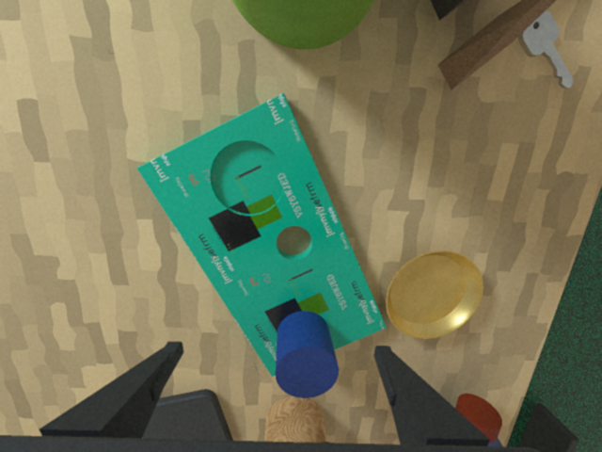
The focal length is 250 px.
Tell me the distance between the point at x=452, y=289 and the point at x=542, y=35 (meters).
0.181
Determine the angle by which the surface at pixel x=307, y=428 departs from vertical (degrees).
0
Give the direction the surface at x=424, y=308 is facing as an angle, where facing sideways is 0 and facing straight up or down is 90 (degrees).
90
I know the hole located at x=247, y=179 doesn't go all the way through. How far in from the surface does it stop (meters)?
0.004
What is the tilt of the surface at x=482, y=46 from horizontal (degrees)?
90
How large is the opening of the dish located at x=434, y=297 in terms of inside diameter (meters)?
0.075
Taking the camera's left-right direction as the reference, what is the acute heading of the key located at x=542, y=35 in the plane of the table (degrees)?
45
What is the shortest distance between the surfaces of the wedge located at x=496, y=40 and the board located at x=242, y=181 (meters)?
0.098
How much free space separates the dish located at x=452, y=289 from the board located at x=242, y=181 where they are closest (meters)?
0.005
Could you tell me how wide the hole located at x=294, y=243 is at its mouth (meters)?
0.026
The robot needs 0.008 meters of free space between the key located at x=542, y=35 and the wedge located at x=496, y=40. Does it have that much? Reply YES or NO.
NO
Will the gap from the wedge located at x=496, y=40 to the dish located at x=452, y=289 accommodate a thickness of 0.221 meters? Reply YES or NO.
NO
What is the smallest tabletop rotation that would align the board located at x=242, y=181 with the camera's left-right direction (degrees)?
65
